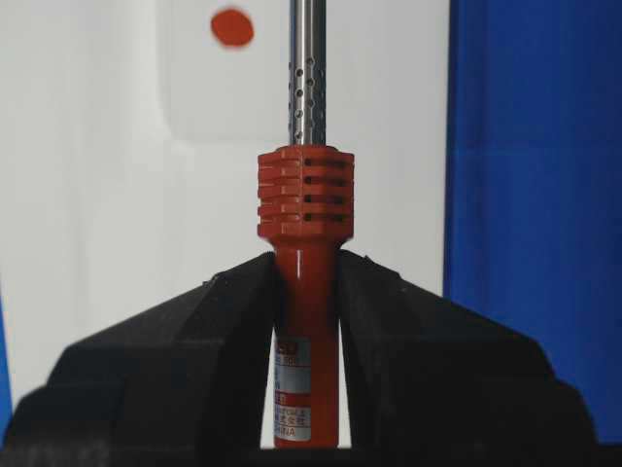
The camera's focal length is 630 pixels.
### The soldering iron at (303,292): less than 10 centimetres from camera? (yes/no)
No

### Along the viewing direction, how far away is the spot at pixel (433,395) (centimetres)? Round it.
7 centimetres

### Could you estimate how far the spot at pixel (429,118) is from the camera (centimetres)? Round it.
32 centimetres

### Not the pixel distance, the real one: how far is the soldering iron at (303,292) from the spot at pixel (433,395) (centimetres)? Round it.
8 centimetres

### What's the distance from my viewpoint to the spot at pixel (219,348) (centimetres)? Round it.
8 centimetres

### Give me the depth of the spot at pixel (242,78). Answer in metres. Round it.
0.30 metres

